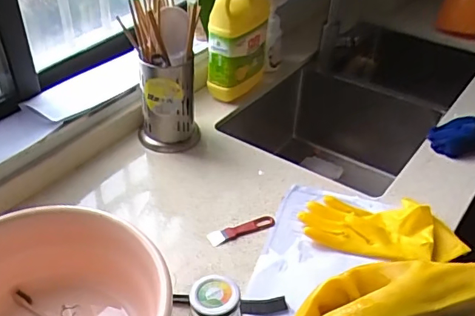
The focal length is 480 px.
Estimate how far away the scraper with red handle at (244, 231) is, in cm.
75.7
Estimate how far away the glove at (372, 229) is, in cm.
74.8
